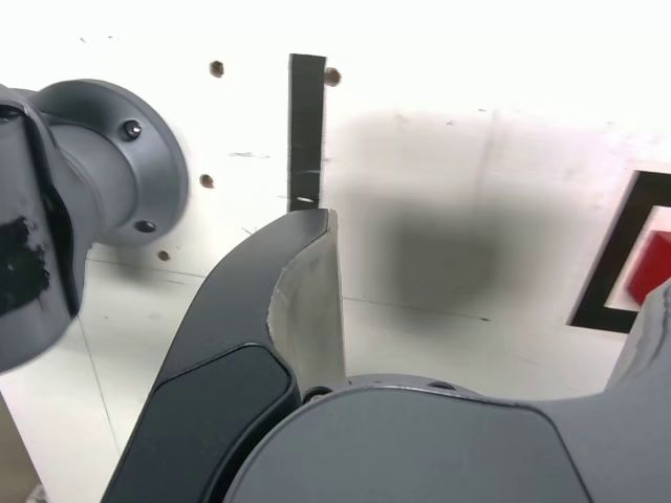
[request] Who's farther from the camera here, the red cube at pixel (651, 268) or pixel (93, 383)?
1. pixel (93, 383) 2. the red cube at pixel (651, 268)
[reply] 1
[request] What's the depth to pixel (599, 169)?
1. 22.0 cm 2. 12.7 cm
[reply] 1
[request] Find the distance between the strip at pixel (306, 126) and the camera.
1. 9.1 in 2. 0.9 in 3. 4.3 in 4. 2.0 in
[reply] 1
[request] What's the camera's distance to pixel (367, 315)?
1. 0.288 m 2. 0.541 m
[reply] 1
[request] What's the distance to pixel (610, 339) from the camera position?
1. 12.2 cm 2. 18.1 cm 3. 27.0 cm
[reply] 3
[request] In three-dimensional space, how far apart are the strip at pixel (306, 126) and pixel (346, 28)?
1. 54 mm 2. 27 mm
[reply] 1
